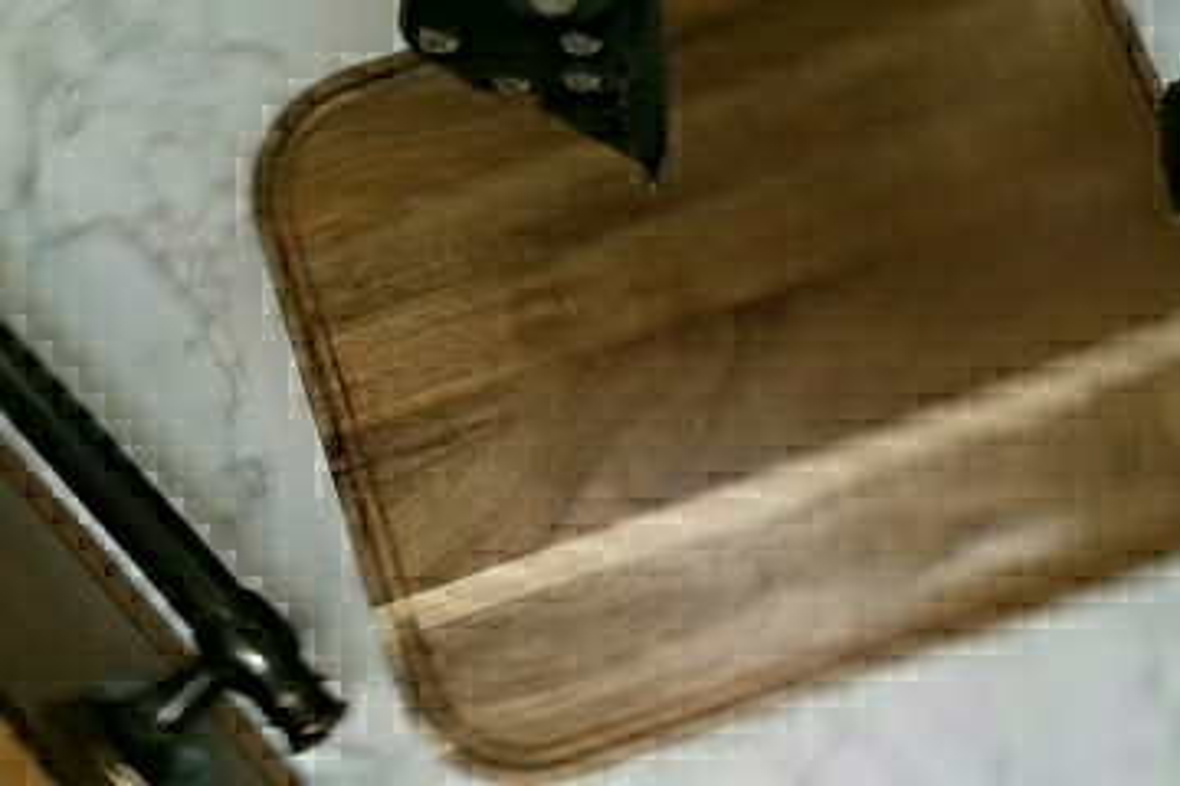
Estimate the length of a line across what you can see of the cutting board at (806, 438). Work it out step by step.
True size ≈ 27.5 cm
Edge pixels: (672, 57), (885, 659)
Apparent size = √((885 - 672)² + (659 - 57)²) = 639 px
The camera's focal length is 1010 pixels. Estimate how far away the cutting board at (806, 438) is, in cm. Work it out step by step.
Distance from the camera = focal length · true size / apparent size = 1010 · 27.5 / 639 = 43.5 cm
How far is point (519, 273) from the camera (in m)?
0.433
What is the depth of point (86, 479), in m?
0.351
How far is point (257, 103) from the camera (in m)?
0.450
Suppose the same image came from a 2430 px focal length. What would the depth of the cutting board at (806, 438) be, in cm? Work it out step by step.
Distance from the camera = focal length · true size / apparent size = 2430 · 27.5 / 639 = 104.6 cm
